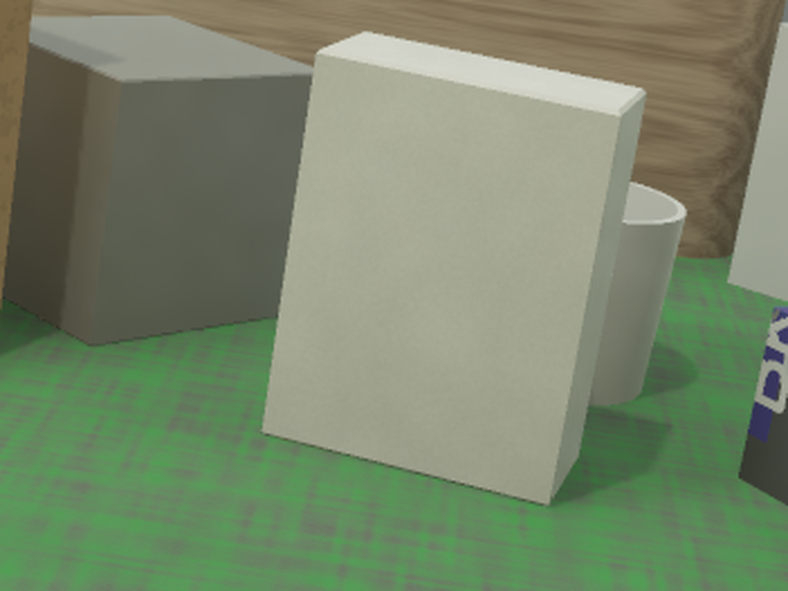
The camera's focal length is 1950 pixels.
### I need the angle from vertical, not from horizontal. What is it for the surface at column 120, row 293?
about 0 deg

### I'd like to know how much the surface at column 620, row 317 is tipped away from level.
about 87 deg

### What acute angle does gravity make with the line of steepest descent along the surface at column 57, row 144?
about 0 deg

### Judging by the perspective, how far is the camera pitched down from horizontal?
about 17 deg

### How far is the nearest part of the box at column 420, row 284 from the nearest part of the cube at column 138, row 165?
about 4cm

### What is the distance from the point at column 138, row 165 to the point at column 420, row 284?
about 7cm

